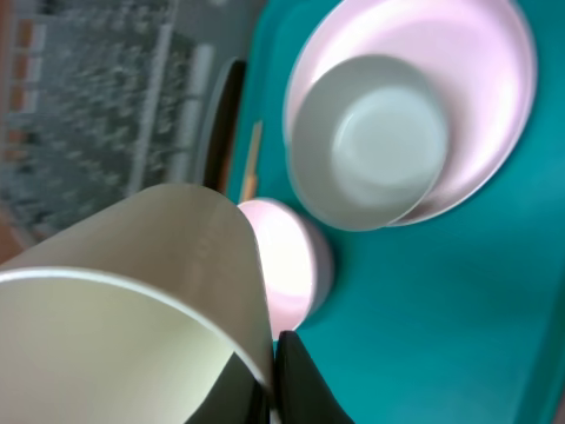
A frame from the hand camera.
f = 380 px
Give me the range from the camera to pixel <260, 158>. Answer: About 38.8 centimetres.
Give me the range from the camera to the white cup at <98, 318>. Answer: About 11.7 centimetres.
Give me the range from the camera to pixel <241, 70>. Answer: About 39.3 centimetres.
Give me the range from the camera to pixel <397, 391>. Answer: About 29.9 centimetres.
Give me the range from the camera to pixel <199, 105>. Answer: About 37.5 centimetres.
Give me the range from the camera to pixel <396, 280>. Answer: About 30.0 centimetres.
